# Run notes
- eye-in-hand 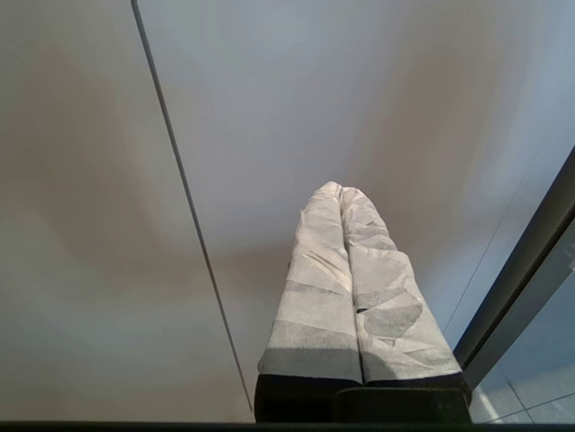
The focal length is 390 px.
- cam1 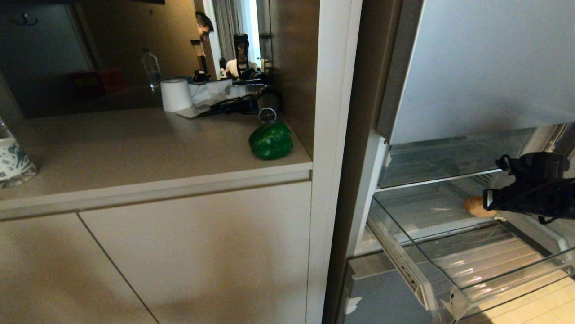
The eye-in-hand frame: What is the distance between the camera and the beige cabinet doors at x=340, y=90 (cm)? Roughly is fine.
37cm
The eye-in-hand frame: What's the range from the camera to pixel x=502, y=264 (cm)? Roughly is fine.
71cm
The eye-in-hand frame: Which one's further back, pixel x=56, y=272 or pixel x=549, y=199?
Pixel x=549, y=199
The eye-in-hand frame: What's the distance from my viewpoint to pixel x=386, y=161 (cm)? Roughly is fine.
45cm
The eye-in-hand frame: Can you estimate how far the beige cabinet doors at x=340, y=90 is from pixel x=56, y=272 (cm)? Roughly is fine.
37cm
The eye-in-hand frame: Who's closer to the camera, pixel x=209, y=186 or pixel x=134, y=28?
Pixel x=134, y=28
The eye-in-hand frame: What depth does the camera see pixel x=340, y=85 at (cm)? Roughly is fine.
37cm
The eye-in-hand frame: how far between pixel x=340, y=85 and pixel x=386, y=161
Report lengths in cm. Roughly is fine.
12cm
